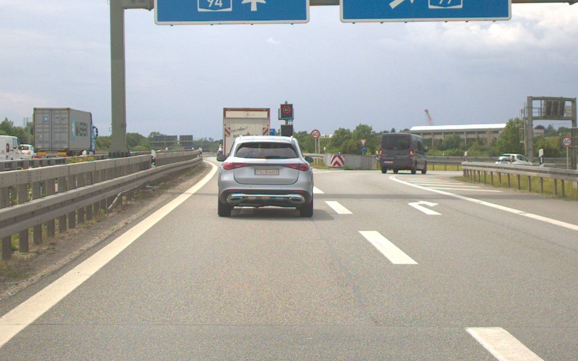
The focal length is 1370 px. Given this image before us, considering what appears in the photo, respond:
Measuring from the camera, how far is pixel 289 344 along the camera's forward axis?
10046mm

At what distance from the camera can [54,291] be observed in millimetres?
13654

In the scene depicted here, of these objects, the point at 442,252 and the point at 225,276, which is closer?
the point at 225,276

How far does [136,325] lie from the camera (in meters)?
11.1

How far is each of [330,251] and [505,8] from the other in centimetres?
2501

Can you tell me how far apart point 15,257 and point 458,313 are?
761 centimetres

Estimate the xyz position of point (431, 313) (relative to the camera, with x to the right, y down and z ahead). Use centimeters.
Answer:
(126, 116, 1209)

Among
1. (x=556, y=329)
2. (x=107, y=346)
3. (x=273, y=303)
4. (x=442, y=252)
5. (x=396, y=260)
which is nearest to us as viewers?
(x=107, y=346)

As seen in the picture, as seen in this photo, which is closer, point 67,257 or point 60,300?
point 60,300

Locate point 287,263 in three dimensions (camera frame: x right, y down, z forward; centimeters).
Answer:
(-1, 102, 1704)

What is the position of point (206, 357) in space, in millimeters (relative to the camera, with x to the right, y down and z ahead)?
(-572, 1216, 9475)

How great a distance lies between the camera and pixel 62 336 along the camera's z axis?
34.1ft

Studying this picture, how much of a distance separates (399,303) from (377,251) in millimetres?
6027

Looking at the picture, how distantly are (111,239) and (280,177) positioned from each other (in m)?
5.04

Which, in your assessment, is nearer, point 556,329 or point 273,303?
point 556,329

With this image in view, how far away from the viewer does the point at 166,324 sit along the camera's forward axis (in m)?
11.1

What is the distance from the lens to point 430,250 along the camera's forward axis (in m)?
19.1

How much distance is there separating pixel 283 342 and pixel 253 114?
175 feet

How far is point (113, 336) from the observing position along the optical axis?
1054 cm

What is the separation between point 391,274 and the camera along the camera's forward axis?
15.6 meters

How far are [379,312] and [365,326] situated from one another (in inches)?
42.1

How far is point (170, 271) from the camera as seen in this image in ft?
52.0

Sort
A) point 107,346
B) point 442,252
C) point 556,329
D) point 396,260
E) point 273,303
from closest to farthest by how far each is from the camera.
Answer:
1. point 107,346
2. point 556,329
3. point 273,303
4. point 396,260
5. point 442,252
